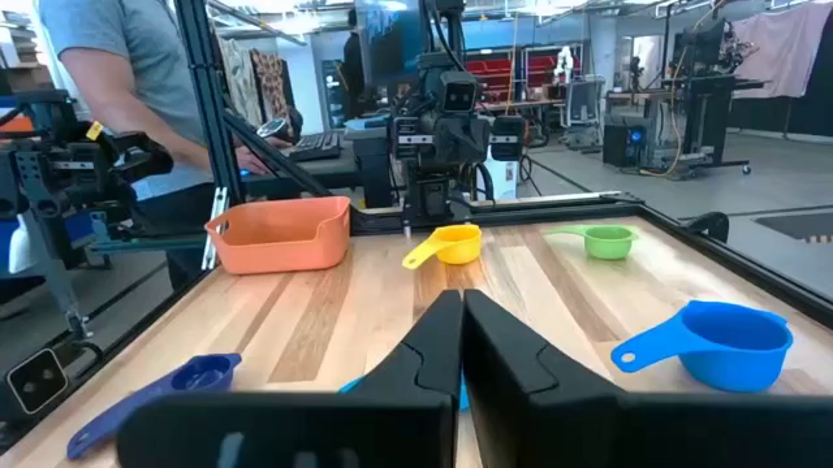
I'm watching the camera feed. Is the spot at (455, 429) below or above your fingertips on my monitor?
In the picture, the spot at (455, 429) is below the fingertips.

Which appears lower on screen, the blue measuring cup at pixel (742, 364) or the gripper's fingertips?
In the picture, the blue measuring cup at pixel (742, 364) appears lower than the gripper's fingertips.

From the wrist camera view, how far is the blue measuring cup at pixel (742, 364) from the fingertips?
32.3cm, roughly.

